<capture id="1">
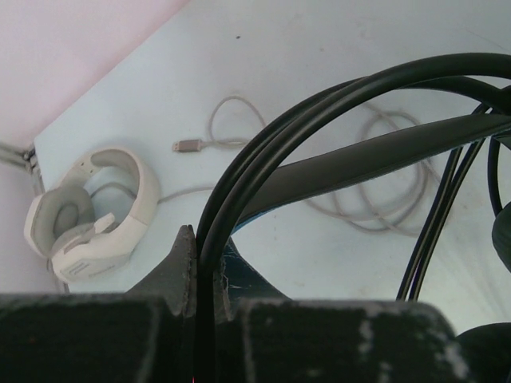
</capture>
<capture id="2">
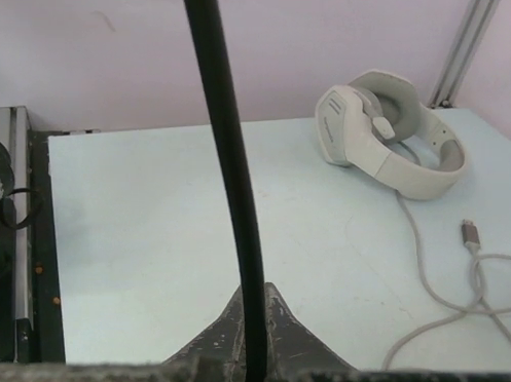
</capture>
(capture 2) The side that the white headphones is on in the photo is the right.
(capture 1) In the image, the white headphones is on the left.
